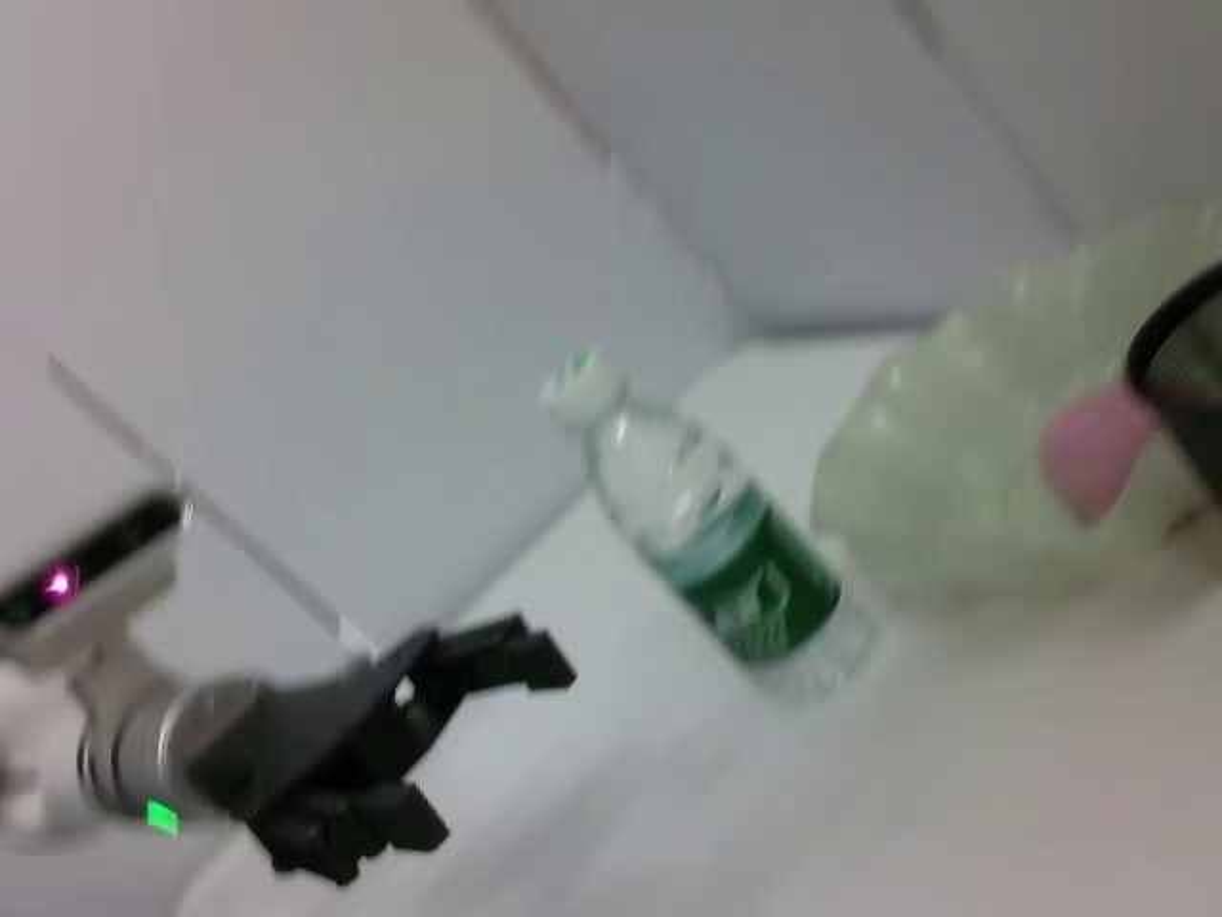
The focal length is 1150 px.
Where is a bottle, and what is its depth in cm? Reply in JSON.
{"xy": [673, 488], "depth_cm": 45.8}
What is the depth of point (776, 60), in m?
0.62
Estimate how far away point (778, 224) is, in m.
0.76
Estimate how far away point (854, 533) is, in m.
0.49
